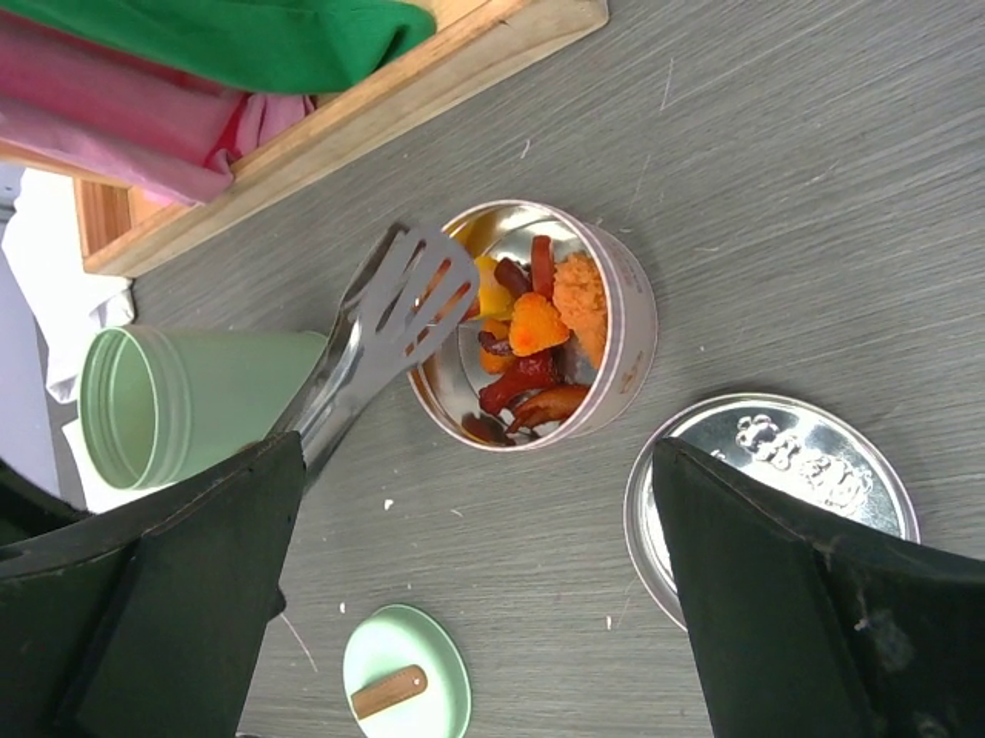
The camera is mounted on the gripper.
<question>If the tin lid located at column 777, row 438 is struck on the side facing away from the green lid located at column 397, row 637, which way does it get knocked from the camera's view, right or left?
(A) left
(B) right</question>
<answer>A</answer>
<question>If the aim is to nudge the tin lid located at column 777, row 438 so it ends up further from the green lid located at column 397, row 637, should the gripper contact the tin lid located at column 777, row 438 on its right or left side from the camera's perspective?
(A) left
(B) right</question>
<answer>A</answer>
